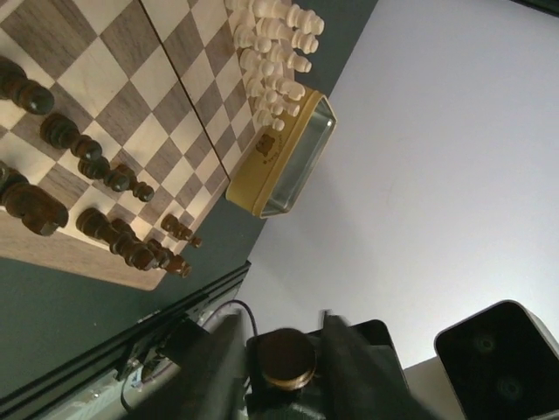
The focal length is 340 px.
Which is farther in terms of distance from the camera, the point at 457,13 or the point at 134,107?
the point at 457,13

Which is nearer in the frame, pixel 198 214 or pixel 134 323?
pixel 198 214

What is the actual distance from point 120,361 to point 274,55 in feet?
1.311

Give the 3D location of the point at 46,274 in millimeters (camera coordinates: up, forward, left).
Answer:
(-44, 244, 168)

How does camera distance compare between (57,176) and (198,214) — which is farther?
(198,214)

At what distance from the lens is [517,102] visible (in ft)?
2.136

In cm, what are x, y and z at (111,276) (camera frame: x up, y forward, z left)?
(-5.2, 27.6, 13.7)

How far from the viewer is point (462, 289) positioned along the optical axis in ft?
2.299

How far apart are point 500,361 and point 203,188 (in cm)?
27.3

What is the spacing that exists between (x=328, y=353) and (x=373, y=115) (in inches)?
28.12

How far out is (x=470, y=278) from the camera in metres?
0.695

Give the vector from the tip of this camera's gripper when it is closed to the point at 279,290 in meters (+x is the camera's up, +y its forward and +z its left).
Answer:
(-0.149, 0.711, 0.003)

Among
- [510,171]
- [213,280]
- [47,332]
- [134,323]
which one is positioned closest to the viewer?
[47,332]

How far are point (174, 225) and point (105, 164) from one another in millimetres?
117

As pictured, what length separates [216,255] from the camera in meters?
0.557

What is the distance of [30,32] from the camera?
5.36 inches

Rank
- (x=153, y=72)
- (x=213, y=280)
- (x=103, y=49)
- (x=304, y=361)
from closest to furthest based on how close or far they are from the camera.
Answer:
(x=304, y=361), (x=103, y=49), (x=153, y=72), (x=213, y=280)

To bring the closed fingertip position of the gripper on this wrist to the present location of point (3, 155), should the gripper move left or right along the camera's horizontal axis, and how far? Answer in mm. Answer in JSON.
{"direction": "left", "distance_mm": 125}

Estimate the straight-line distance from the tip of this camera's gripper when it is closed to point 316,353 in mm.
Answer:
12

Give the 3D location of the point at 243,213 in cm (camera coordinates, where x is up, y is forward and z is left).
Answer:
(-0.1, 57.0, 6.3)

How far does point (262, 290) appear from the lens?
2.683ft

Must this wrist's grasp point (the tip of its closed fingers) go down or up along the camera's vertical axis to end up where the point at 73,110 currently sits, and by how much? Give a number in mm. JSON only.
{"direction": "up", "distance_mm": 84}

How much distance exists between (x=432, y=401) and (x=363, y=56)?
70.8 cm

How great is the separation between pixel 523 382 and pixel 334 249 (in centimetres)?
63.3

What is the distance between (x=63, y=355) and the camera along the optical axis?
31.3 centimetres

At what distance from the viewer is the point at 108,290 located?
0.326 metres

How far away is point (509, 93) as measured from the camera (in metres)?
0.653
